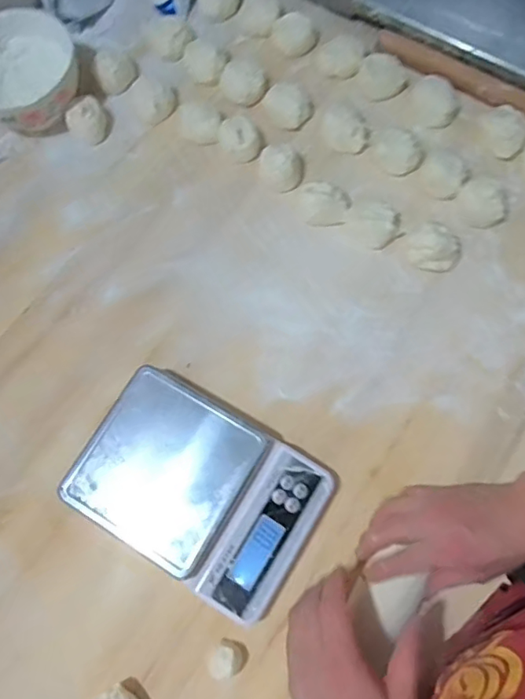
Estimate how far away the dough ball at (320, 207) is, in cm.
59.3
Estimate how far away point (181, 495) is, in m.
0.493
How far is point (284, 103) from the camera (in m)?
0.623
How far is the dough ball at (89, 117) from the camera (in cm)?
64.1
